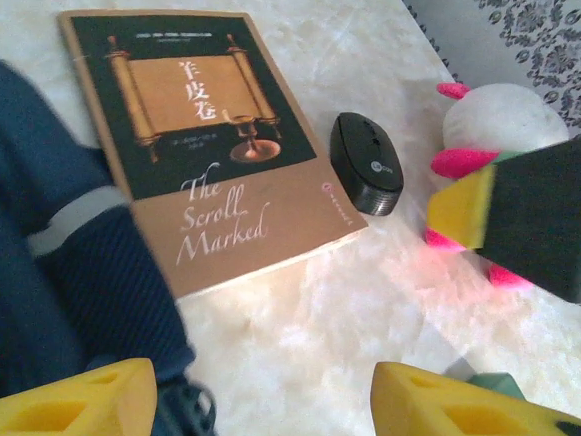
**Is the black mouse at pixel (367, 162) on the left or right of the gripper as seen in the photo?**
right

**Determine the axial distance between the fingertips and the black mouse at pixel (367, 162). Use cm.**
23.1

